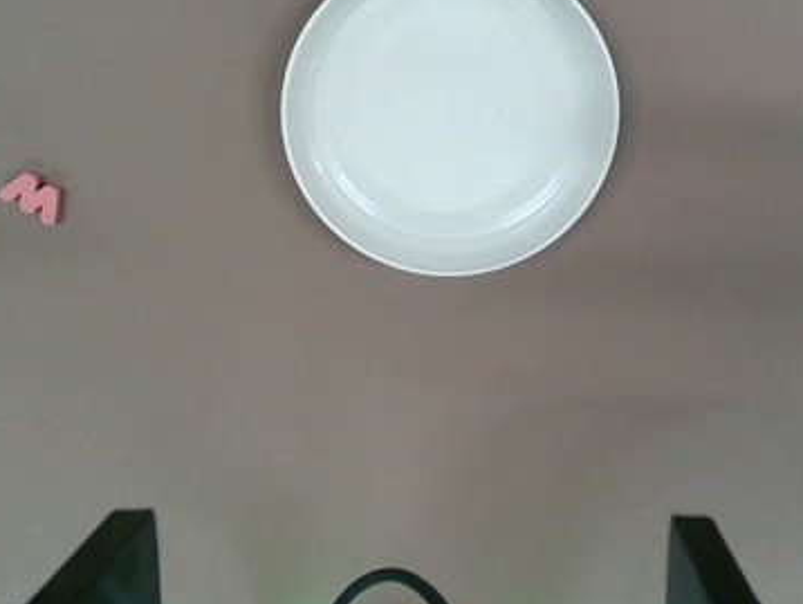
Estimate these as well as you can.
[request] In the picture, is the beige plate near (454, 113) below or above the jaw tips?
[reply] above
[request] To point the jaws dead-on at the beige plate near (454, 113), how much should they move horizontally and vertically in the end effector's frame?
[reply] 0.1 cm to the left and 8.1 cm up
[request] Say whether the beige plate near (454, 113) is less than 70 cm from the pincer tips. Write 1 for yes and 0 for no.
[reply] 1
